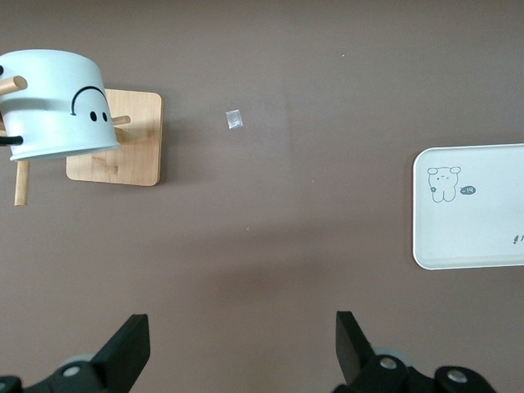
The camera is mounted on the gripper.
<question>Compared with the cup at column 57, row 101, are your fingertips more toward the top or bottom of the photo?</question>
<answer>bottom</answer>
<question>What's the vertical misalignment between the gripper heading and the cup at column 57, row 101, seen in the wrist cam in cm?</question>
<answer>up 13.7</answer>
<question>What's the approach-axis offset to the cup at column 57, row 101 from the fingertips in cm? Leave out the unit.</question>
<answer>12.1</answer>
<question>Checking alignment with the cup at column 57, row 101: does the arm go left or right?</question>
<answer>left</answer>
